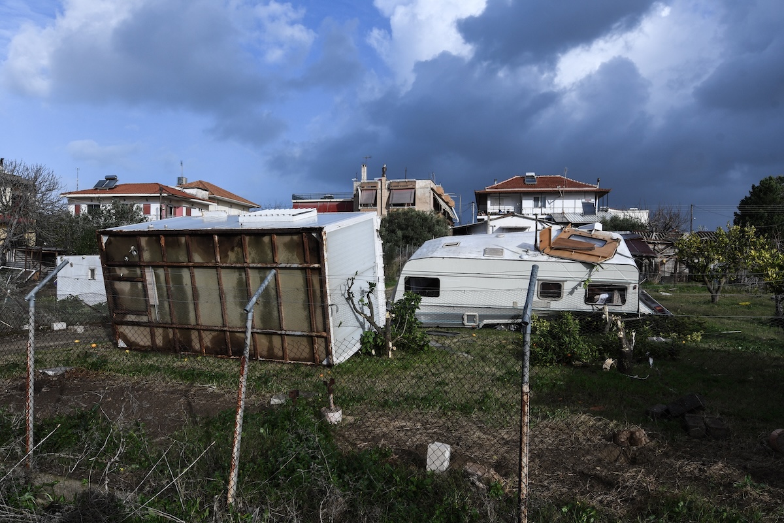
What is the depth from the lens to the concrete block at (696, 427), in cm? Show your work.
Edges: (695, 414), (695, 438)
Real size across the line of sight ≈ 26.0 cm
Apparent size = 438 − 414 = 24 px
Focal length ≈ 500 px
Depth = focal length × real size / apparent size = 500 × 26.0 / 24 = 541.7 cm
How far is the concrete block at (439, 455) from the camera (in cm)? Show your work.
Edges: (437, 442), (437, 472)
Real size across the line of sight ≈ 28.0 cm
Apparent size = 472 − 442 = 30 px
Depth = focal length × real size / apparent size = 500 × 28.0 / 30 = 466.7 cm
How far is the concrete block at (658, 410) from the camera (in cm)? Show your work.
Edges: (646, 411), (668, 411)
Real size across the line of sight ≈ 26.6 cm
Apparent size = 668 − 646 = 22 px
Depth = focal length × real size / apparent size = 500 × 26.6 / 22 = 604.5 cm
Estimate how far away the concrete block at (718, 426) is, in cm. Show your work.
Edges: (706, 427), (728, 428)
Real size across the line of sight ≈ 23.7 cm
Apparent size = √((728 − 706)² + (428 − 427)²) = 22 px
Depth = focal length × real size / apparent size = 500 × 23.7 / 22 = 538.6 cm
